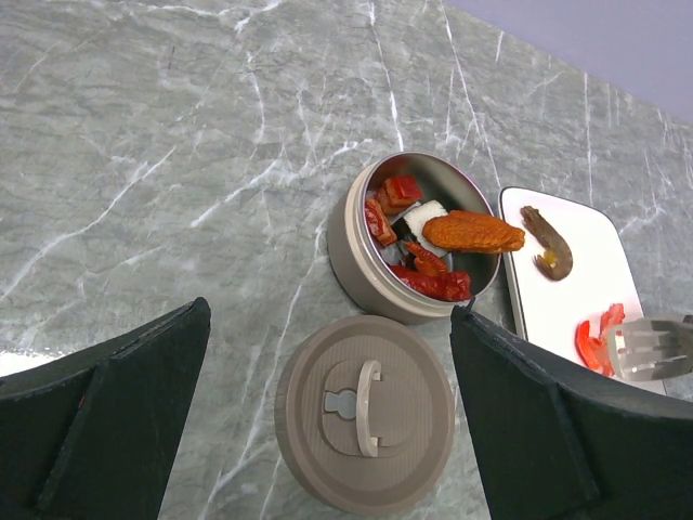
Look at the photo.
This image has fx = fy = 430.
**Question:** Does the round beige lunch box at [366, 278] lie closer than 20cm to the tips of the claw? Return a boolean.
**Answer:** true

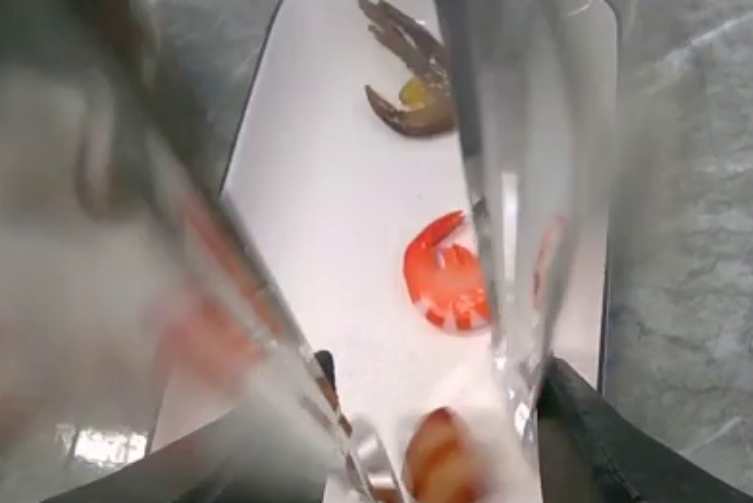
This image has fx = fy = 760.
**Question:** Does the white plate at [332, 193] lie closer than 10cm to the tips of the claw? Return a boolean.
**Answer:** false

